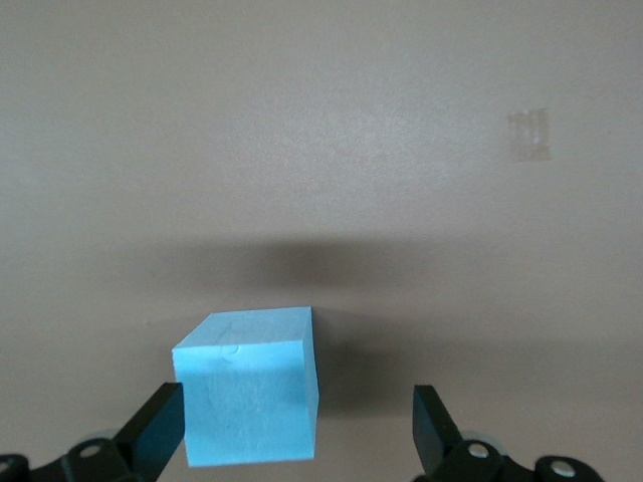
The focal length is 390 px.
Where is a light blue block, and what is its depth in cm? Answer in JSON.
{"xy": [244, 367], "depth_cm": 17.8}
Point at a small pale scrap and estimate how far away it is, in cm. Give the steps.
Pixel: (529, 125)
Endpoints: (528, 110), (530, 159)
Size in the image = sqrt((530 - 528)^2 + (159 - 110)^2) = 49 px
Physical size ≈ 2.8 cm
Distance = focal length * physical size / size in the image = 390 * 2.8 / 49 = 22.3 cm
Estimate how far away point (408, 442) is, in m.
0.254
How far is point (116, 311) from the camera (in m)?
0.249
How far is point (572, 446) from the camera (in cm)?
25.0
